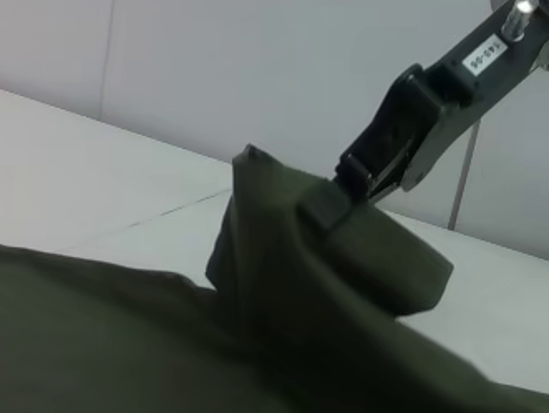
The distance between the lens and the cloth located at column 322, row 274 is 510mm.
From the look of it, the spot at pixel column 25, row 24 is 1020mm from the camera.
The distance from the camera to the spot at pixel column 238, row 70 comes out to 934mm.
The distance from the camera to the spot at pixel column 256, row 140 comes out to 943mm.
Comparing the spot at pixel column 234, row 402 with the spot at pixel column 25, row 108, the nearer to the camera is the spot at pixel column 234, row 402.
